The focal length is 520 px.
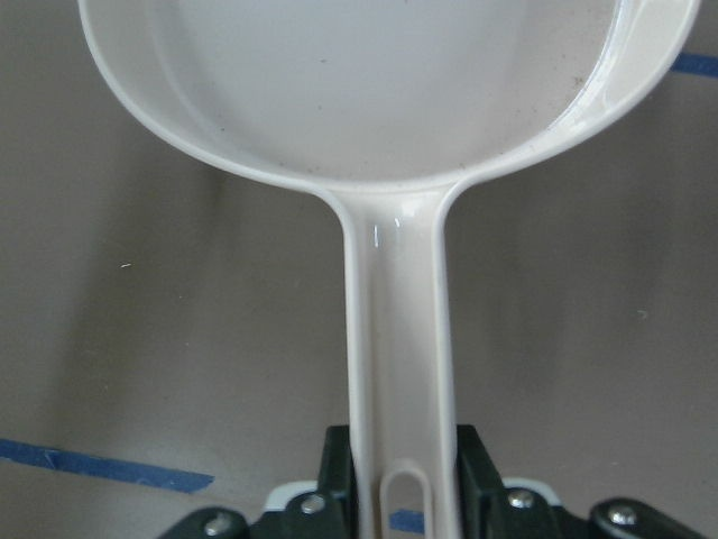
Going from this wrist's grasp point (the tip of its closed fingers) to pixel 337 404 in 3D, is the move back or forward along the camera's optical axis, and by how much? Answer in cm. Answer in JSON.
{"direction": "forward", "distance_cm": 11.2}

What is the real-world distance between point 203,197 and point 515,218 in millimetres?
166

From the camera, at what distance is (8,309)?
0.278 meters

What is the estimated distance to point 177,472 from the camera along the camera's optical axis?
272mm

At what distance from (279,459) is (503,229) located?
168 mm

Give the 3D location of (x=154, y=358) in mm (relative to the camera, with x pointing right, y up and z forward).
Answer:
(-109, -47, 275)

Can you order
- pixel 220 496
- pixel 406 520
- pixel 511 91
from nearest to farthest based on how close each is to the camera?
pixel 406 520 < pixel 511 91 < pixel 220 496

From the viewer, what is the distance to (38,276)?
0.278 meters

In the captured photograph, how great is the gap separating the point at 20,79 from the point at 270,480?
255 millimetres

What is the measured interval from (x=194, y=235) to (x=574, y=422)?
0.728ft

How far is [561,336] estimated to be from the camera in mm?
272

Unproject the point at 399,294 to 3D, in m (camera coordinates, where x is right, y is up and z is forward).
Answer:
(0.011, -0.007, 0.154)

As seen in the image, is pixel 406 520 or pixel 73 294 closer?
pixel 406 520

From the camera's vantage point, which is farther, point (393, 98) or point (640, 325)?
point (640, 325)

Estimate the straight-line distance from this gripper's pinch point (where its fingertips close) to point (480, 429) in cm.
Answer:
12.4

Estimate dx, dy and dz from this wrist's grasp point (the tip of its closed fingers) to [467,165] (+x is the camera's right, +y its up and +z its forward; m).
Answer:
(0.031, 0.100, 0.050)

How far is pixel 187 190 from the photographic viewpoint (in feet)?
0.914

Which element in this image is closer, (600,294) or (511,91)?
(511,91)

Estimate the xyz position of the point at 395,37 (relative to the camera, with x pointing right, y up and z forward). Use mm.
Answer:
(14, 97, 218)

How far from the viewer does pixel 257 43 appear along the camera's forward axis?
22.2 centimetres

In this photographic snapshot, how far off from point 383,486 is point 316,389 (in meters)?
0.134

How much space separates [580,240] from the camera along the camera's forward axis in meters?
0.274

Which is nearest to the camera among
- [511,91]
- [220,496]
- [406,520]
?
[406,520]

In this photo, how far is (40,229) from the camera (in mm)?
280

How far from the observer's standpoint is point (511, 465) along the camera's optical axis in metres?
0.269

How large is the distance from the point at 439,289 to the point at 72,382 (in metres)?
0.222

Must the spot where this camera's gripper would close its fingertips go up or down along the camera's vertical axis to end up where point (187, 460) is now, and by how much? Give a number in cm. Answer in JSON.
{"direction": "down", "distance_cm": 4.2}
